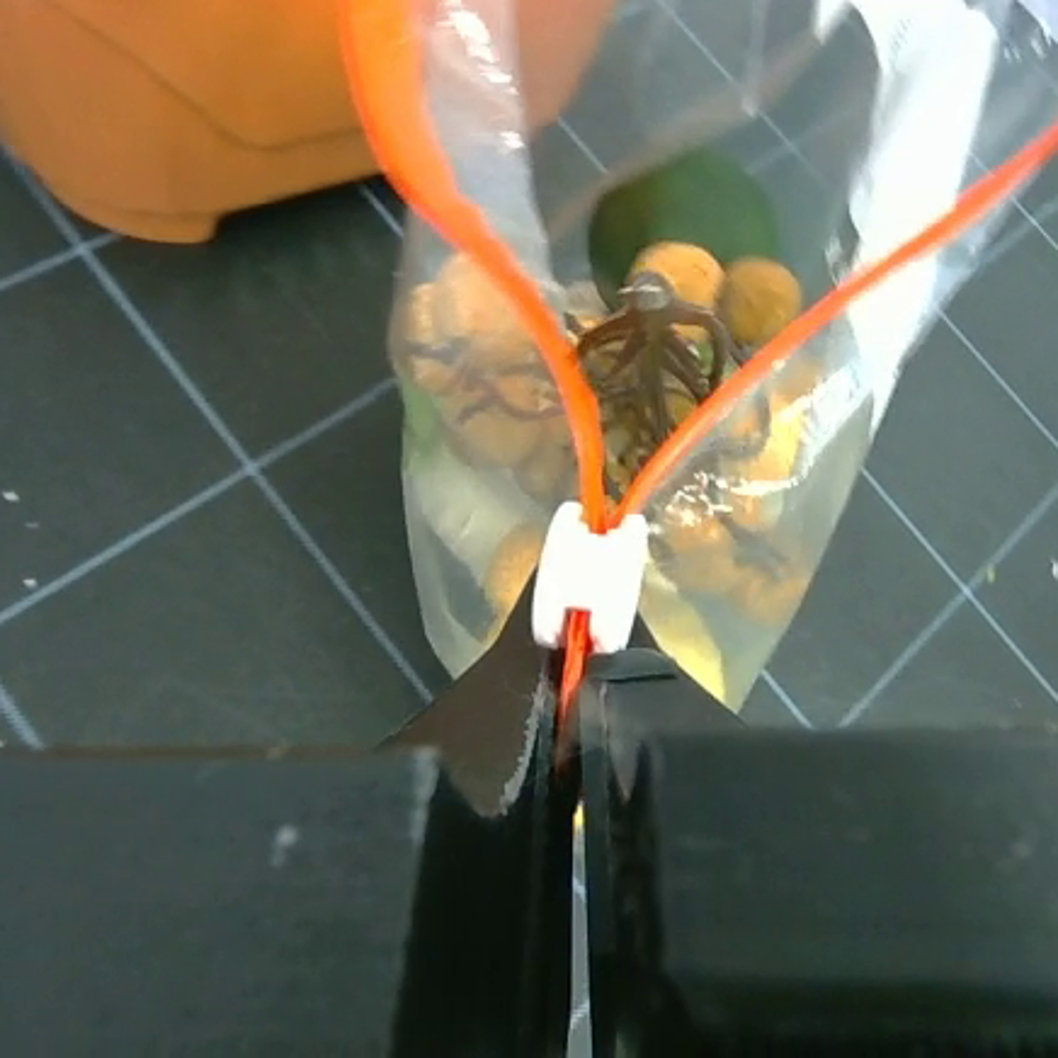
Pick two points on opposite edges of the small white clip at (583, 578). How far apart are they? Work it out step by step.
Real size: about 1.2 cm
Edges: (536, 570), (639, 588)
Size in pixels = sqrt((639 - 536)^2 + (588 - 570)^2) = 105 px
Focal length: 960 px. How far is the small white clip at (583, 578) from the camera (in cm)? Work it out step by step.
Distance = focal length * real size / size in pixels = 960 * 1.2 / 105 = 11.0 cm
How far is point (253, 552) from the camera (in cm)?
33.1
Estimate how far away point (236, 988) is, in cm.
2.9
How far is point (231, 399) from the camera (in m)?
0.350
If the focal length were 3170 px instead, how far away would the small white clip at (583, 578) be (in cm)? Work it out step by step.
Distance = focal length * real size / size in pixels = 3170 * 1.2 / 105 = 36.2 cm
